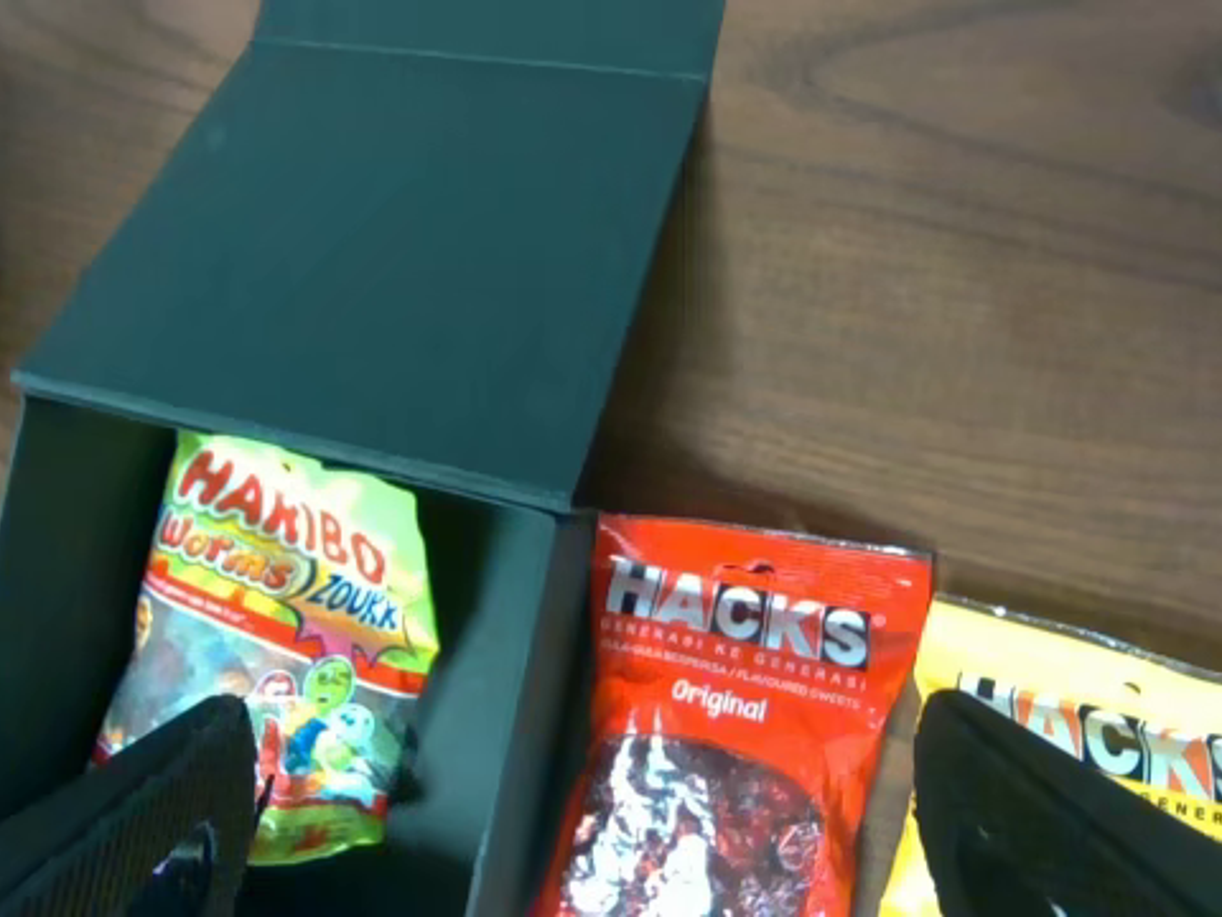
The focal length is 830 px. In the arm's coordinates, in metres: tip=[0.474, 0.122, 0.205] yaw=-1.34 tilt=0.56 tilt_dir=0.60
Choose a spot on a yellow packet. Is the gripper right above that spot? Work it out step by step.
Yellow packet: at (1195, 734)
Spot straight below the gripper: (702, 608)
Offset right in the picture ≈ 0.150 m
Offset up in the picture ≈ -0.036 m
Picture right, in the arm's axes = (cos(yaw), sin(yaw)) = (cos(-1.34), sin(-1.34)) = (0.229, -0.973)
Picture up, in the arm's axes = (-sin(yaw), cos(yaw)) = (0.973, 0.229)
Move = offset right × picture right + offset up × picture up = 0.150 × (0.229, -0.973) + (-0.036) × (0.973, 0.229) = (-0.001, -0.154) m
Target = tip + move = (0.474, 0.122) + (-0.001, -0.154) = (0.473, -0.032) m
Length of the move = √((-0.001)² + (-0.154)²) = 0.154 m
Lined up (within 0.02 m)? 0.154 ≥ 0.02, so no
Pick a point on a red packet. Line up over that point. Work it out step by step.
Red packet: at (759, 625)
Spot straight below the gripper: (702, 608)
Offset right in the picture ≈ 0.019 m
Offset up in the picture ≈ -0.006 m
Picture right, in the arm's axes = (cos(yaw), sin(yaw)) = (cos(-1.34), sin(-1.34)) = (0.229, -0.973)
Picture up, in the arm's axes = (-sin(yaw), cos(yaw)) = (0.973, 0.229)
Move = offset right × picture right + offset up × picture up = 0.019 × (0.229, -0.973) + (-0.006) × (0.973, 0.229) = (-0.001, -0.020) m
Target = tip + move = (0.474, 0.122) + (-0.001, -0.020) = (0.473, 0.102) m
Length of the move = √((-0.001)² + (-0.020)²) = 0.02002 m
Lined up already (within 0.02 m)? 0.02002 ≥ 0.02, so no
